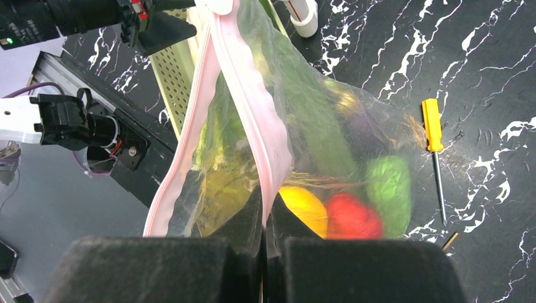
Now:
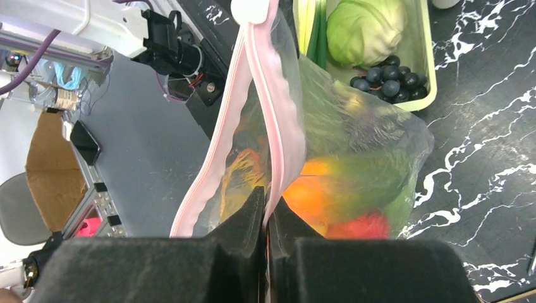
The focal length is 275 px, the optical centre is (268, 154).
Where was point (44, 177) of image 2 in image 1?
out of view
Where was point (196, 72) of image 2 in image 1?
[114, 141]
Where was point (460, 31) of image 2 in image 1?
[326, 51]
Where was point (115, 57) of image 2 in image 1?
[23, 149]
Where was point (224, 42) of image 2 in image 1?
[137, 107]
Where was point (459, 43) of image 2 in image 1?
[328, 59]
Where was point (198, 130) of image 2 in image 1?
[129, 197]
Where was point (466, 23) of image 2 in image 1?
[328, 44]
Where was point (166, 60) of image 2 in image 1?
[76, 137]
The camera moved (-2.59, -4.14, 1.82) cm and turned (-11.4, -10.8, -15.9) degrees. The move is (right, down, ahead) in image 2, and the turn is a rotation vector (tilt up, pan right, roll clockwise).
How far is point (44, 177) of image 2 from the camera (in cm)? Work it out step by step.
Match in image 1: out of view, so can't triangulate
Estimated depth ≈ 117.5 cm
